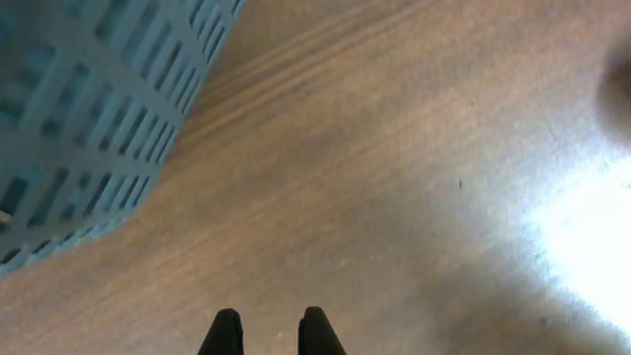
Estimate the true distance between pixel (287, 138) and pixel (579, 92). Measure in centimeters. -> Roughly 22.3 cm.
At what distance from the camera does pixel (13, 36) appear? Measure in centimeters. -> Roughly 10.1 cm.
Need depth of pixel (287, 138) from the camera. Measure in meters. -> Roughly 0.328 m.
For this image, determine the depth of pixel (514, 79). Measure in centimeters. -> Roughly 33.3 cm.
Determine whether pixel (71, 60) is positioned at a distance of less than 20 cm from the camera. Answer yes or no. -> Yes.
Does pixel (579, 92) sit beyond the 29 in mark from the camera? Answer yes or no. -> No.
